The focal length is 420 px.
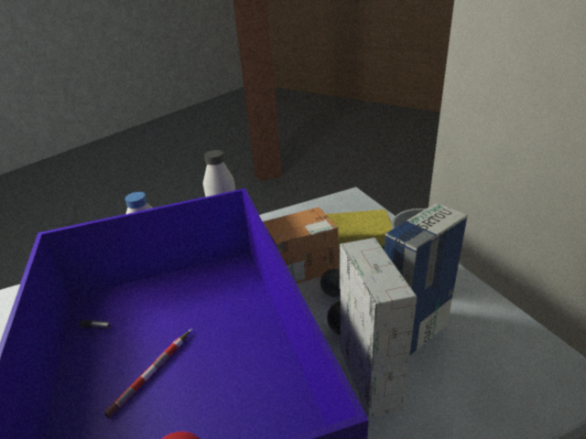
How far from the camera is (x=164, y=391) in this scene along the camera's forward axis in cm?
47.6

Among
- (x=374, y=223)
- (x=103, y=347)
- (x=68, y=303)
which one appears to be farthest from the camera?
(x=374, y=223)

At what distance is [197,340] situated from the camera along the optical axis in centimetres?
53.9

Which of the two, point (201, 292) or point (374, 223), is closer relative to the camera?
point (201, 292)

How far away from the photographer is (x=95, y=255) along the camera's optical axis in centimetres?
60.6

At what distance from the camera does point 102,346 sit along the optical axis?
0.539 m

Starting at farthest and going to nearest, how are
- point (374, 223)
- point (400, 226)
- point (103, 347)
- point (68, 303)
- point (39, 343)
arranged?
point (374, 223)
point (68, 303)
point (103, 347)
point (39, 343)
point (400, 226)

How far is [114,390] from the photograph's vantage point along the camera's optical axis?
481mm

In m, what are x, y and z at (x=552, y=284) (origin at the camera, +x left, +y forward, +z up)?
(-0.446, 0.758, -0.113)

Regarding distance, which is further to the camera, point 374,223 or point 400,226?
point 374,223

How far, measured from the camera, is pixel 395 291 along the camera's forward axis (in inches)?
14.54

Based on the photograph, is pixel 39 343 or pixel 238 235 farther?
pixel 238 235

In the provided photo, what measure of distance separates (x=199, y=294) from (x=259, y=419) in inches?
8.84

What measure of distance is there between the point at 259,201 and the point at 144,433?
6.563ft

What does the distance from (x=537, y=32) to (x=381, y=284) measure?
52.4 cm

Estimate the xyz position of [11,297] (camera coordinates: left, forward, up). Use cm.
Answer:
(44.4, 63.5, -12.4)

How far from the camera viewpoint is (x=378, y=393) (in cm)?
42.4

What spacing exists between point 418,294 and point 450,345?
0.108 m

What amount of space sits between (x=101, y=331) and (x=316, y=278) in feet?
1.030

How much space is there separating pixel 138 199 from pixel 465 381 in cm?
49.1

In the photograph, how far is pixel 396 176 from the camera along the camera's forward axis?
100.45 inches

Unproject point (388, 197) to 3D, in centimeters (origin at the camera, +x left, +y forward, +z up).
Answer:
(-52.5, 235.7, 12.4)

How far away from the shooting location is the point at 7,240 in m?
2.219
